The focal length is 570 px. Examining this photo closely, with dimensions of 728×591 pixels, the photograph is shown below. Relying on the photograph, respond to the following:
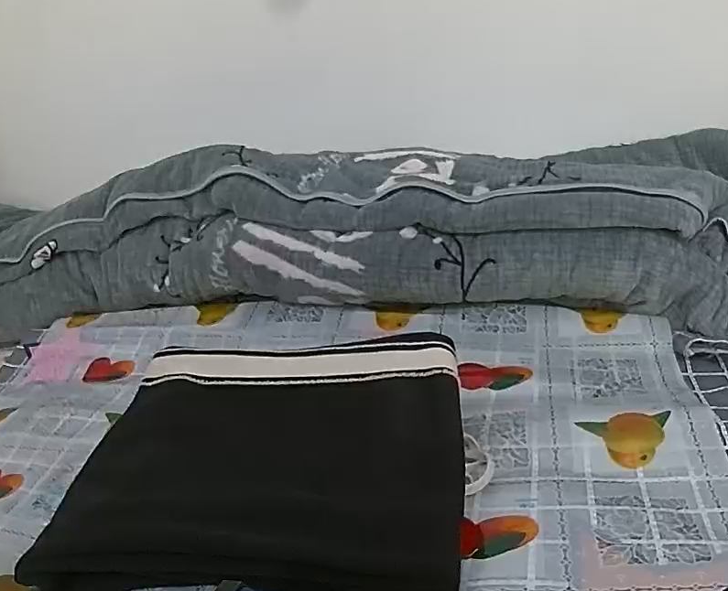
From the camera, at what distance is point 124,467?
43.1 cm

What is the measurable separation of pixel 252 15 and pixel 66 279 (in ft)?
1.78

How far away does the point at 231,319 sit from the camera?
720 mm

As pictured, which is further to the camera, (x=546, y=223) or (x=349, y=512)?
(x=546, y=223)

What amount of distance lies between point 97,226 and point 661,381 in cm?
81.8

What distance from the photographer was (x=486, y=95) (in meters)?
0.89

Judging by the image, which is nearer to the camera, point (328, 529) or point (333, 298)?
point (328, 529)

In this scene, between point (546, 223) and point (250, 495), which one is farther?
point (546, 223)

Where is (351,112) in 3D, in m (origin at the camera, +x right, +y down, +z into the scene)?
(-0.033, -0.320, 0.957)

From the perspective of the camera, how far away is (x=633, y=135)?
2.789 feet

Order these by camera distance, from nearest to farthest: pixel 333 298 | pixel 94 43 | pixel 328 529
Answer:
pixel 328 529, pixel 333 298, pixel 94 43

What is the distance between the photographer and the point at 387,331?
2.161 feet

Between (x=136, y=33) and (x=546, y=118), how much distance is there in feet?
2.62

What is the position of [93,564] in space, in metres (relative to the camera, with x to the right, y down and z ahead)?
(-0.199, 0.170, 0.332)

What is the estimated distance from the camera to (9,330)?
813 millimetres

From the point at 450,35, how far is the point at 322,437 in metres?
0.73

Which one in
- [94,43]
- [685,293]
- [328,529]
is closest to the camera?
[328,529]

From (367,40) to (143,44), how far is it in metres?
0.45

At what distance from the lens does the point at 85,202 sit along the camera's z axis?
2.818ft

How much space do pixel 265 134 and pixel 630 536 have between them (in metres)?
0.90

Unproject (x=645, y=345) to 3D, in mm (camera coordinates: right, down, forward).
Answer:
(307, 46, 567)

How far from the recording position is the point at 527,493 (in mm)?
383

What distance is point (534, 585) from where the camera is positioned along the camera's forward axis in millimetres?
295
